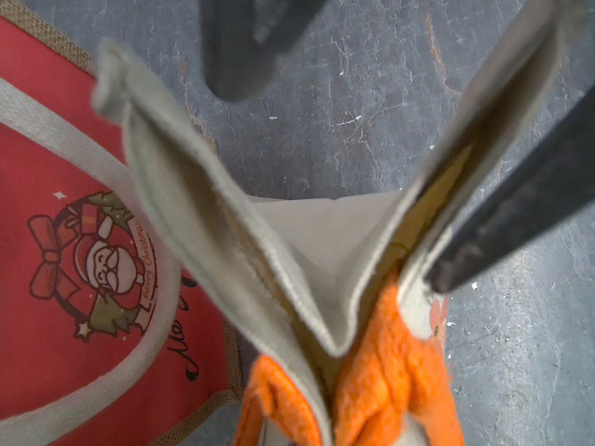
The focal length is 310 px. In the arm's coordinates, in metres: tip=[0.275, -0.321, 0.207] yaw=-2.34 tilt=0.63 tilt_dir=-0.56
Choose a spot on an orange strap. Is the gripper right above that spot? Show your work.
Orange strap: pixel (273, 398)
Spot straight below the gripper: (363, 330)
Gap right in the image: about -0.007 m
Gap up in the image: about 0.016 m (as if seen from straight overhead; perspective puts the point's pixel below the landing spot)
Image right, in the arm's axes = (cos(yaw), sin(yaw)) = (cos(-2.34), sin(-2.34)) = (-0.696, -0.718)
Image up, in the arm's axes = (-sin(yaw), cos(yaw)) = (0.718, -0.696)
Move = gap right * image right + gap up * image up = -0.007 * (-0.696, -0.718) + 0.016 * (0.718, -0.696) = (0.016, -0.006) m
Target = tip + move = (0.275, -0.321) + (0.016, -0.006) = (0.291, -0.327) m
Length of the move = sqrt(0.016^2 + (-0.006)^2) = 0.017 m
Lined up (within 0.02 m)? 0.017 < 0.02, so yes
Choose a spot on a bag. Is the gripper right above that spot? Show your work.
Bag: pixel (62, 350)
Spot straight below the gripper: (363, 330)
Gap right in the image: about -0.161 m
Gap up in the image: about 0.005 m (as if seen from straight overhead; perspective puts the point's pixel below the landing spot)
Image right, in the arm's axes = (cos(yaw), sin(yaw)) = (cos(-2.34), sin(-2.34)) = (-0.696, -0.718)
Image up, in the arm's axes = (-sin(yaw), cos(yaw)) = (0.718, -0.696)
Move = gap right * image right + gap up * image up = -0.161 * (-0.696, -0.718) + 0.005 * (0.718, -0.696) = (0.116, 0.112) m
Target = tip + move = (0.275, -0.321) + (0.116, 0.112) = (0.391, -0.209) m
Length of the move = sqrt(0.116^2 + 0.112^2) = 0.161 m
Lined up (within 0.02 m)? 0.161 >= 0.02, so no
